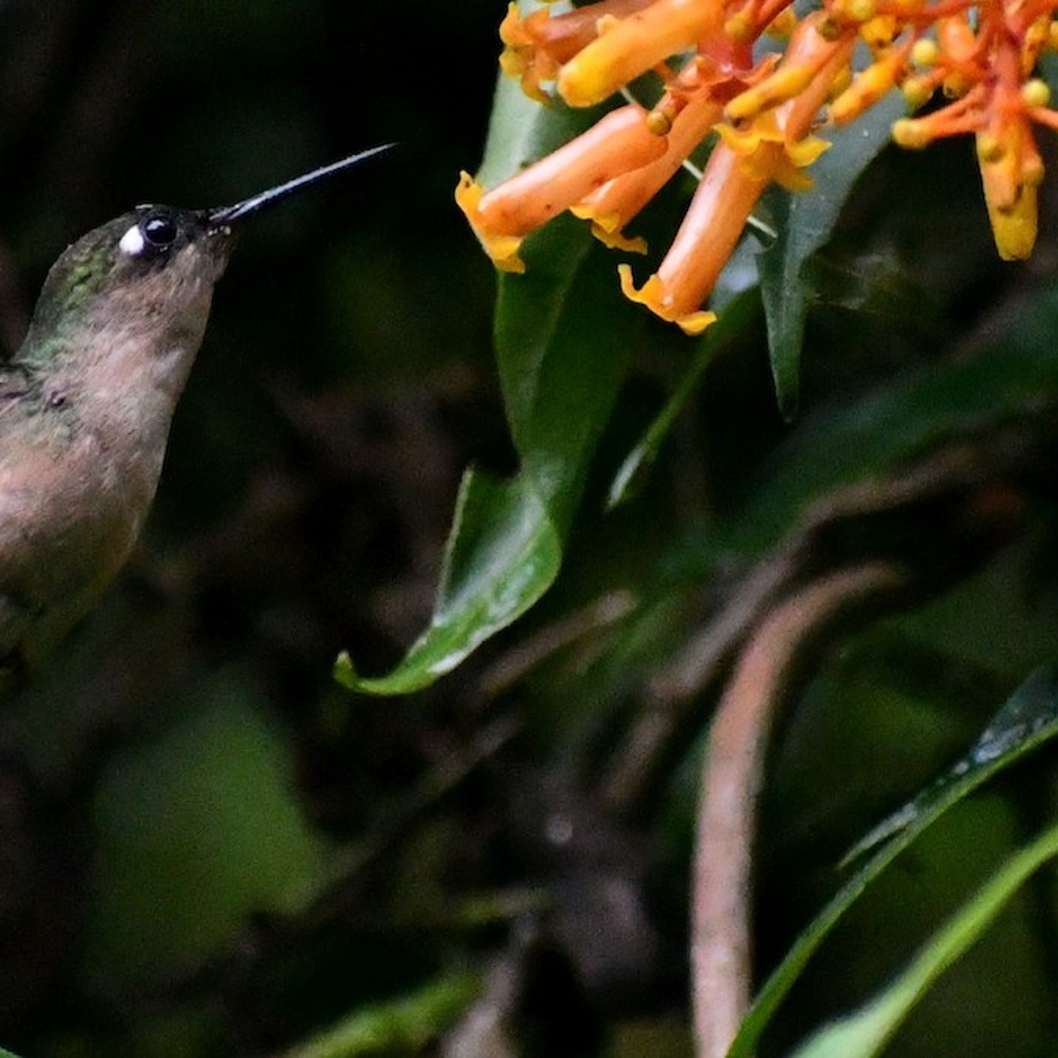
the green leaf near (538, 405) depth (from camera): 283 mm
